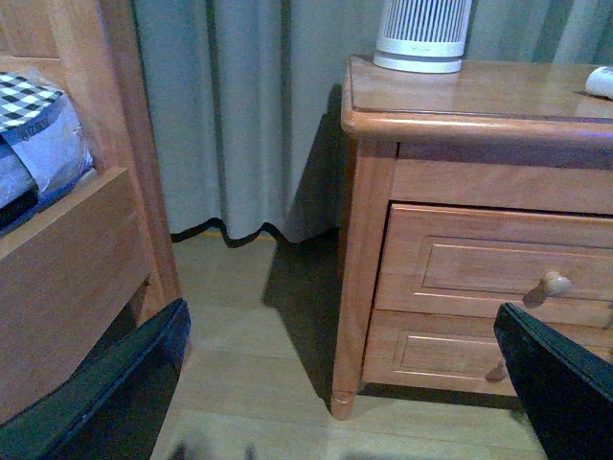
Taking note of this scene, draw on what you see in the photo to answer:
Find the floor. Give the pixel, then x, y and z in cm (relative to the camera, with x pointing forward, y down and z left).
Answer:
(250, 317), at (78.5, 16.8, 11.4)

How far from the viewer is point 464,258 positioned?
41.2 cm

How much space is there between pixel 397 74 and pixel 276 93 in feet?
1.180

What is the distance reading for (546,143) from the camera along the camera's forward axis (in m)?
0.330

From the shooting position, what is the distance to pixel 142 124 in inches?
18.86

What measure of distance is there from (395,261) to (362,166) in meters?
0.119

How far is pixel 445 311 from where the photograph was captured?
0.452 metres

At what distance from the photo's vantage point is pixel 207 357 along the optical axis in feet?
2.280

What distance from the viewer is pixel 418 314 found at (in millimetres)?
462

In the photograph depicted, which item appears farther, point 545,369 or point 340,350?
point 340,350

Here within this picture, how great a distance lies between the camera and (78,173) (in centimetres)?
40.7

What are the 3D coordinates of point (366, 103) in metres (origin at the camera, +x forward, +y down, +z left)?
(0.351, -0.121, -0.055)

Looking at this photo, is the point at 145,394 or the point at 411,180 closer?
the point at 145,394

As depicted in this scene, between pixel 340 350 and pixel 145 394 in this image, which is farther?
pixel 340 350

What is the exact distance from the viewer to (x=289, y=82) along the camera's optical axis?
0.765 m

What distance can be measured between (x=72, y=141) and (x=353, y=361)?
427 millimetres

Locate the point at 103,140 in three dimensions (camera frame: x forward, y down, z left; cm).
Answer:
(44.1, -11.1, 23.5)

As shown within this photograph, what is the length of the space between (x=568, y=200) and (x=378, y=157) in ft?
0.633
